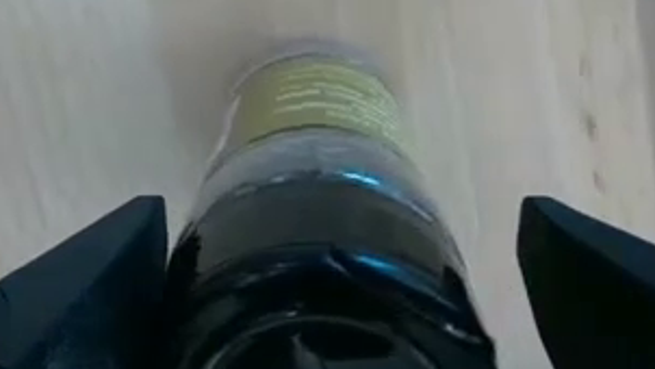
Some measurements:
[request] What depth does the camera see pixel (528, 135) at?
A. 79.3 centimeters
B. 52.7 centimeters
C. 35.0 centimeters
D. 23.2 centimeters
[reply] D
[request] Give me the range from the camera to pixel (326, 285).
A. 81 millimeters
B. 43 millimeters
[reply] A
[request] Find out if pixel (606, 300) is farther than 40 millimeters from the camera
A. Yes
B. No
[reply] A
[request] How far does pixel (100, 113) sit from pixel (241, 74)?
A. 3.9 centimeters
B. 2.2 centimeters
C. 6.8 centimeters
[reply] A
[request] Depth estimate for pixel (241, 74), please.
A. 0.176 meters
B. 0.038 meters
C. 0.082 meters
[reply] A
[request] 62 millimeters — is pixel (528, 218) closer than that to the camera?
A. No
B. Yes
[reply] A
